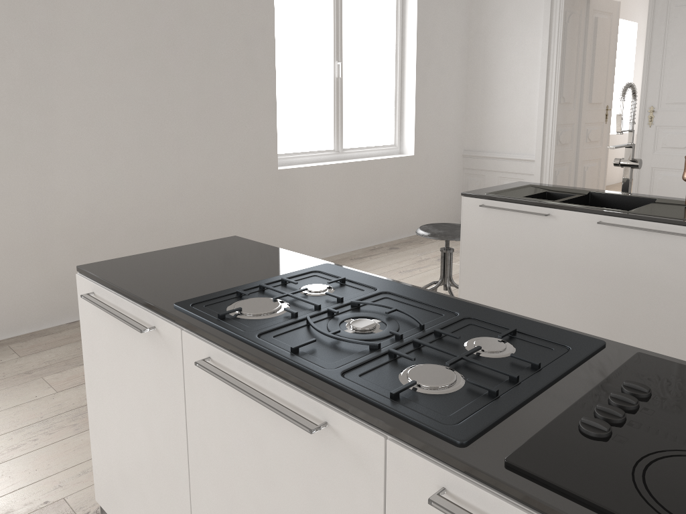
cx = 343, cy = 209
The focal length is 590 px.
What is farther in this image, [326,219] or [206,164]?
[326,219]

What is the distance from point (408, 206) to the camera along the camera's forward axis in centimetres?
602

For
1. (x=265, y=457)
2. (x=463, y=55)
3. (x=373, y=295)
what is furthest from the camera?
(x=463, y=55)

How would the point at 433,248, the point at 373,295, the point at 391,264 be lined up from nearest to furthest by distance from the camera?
the point at 373,295 < the point at 391,264 < the point at 433,248

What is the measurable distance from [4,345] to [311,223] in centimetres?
249

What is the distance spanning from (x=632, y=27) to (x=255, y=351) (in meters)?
10.3

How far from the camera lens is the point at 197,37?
13.5 feet

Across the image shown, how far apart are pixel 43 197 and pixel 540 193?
9.47 feet

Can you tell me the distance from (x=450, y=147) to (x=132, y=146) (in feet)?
11.8

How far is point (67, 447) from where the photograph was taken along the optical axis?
7.84 ft

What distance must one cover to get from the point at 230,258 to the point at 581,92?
5.33 metres

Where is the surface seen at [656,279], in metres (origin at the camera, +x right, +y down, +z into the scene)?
(1.35, 0.30, 2.54)

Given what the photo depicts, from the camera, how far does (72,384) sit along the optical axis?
2.92 metres

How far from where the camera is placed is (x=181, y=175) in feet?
13.7

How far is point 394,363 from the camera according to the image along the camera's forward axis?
1.12 meters

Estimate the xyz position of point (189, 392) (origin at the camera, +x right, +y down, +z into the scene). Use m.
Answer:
(-0.35, 0.42, 1.36)

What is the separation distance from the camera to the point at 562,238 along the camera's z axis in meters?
2.82

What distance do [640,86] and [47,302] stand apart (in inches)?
383

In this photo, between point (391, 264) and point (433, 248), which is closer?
point (391, 264)

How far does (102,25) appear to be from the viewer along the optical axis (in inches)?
144

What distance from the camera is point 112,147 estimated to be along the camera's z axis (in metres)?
3.80

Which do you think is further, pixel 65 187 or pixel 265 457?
pixel 65 187

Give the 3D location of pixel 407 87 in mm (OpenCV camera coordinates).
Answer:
(647, -1225, 5926)
